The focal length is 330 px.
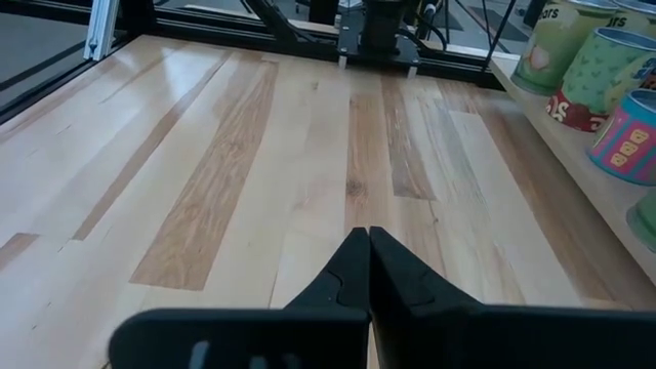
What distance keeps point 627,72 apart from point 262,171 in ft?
1.138

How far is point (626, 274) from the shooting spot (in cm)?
26.5

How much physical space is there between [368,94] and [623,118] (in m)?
0.269

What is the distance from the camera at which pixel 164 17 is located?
519mm

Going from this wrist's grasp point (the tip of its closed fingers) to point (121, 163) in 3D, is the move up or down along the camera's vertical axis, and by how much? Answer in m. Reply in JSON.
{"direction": "up", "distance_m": 0.039}

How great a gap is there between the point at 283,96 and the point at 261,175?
15.4 cm

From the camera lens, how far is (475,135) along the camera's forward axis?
40.4cm

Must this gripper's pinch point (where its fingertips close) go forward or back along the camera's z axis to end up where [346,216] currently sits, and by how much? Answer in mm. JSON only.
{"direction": "forward", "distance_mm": 167}

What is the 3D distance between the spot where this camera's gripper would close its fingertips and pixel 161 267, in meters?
0.170

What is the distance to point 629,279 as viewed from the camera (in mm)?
261

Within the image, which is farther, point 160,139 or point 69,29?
point 69,29

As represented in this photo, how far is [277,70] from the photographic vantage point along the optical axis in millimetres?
473

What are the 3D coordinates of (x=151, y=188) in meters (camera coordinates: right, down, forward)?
(-0.148, 0.001, 0.272)

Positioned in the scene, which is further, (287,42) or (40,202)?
(287,42)

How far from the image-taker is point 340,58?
0.495 m

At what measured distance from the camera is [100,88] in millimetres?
378

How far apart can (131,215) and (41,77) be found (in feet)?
0.857

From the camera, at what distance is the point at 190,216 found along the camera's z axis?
25.5cm

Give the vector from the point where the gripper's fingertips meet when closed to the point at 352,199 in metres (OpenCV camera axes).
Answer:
(0.007, -0.008, 0.183)

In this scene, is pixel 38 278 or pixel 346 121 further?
pixel 346 121

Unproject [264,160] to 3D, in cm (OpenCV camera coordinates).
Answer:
(-6.3, -2.5, 31.8)

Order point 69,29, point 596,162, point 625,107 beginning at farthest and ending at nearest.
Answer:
point 69,29 > point 596,162 > point 625,107

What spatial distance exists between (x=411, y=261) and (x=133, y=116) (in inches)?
14.20

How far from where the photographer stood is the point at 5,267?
20.6cm

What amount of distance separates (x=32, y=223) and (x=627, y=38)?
54.7 cm

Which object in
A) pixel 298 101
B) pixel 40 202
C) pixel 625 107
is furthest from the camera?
pixel 298 101

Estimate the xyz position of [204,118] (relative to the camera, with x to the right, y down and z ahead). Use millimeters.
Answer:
(-137, -74, 358)
